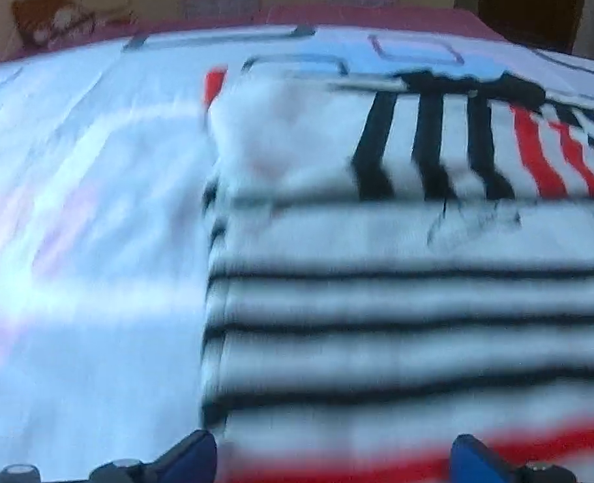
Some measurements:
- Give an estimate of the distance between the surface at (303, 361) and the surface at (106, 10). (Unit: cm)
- It comes to 268.3 cm.
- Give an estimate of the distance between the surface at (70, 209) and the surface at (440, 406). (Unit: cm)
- It comes to 23.7 cm.
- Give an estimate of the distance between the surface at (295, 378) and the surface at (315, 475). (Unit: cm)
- It comes to 3.9 cm.
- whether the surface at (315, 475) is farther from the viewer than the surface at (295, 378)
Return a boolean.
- false
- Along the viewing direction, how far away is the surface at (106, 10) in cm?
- Roughly 226.5 cm.
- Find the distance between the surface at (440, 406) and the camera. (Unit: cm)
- That's 15.9 cm.
